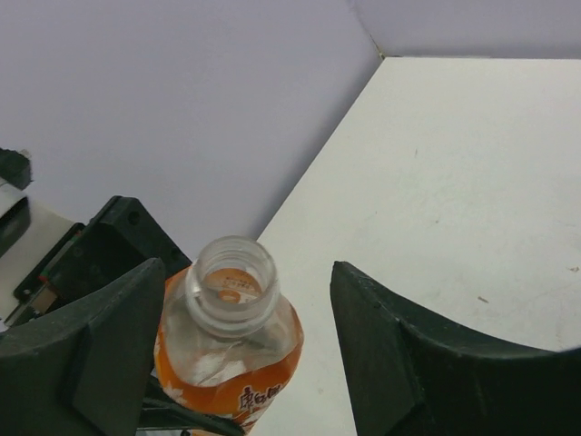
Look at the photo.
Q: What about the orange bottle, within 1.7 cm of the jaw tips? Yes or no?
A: no
